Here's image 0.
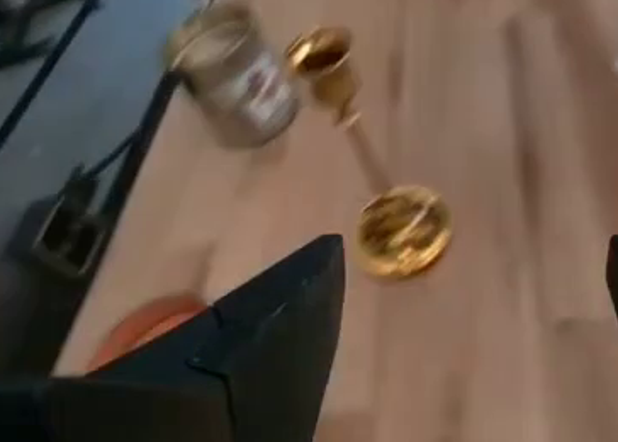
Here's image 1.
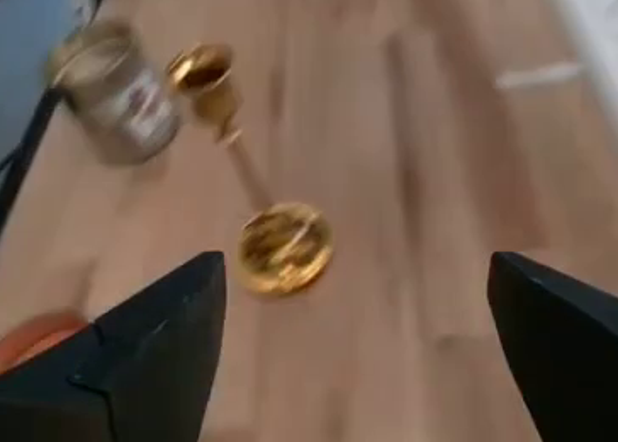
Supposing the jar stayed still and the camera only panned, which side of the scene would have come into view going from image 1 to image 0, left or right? left
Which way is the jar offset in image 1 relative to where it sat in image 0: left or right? left
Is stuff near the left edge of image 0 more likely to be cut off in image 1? yes
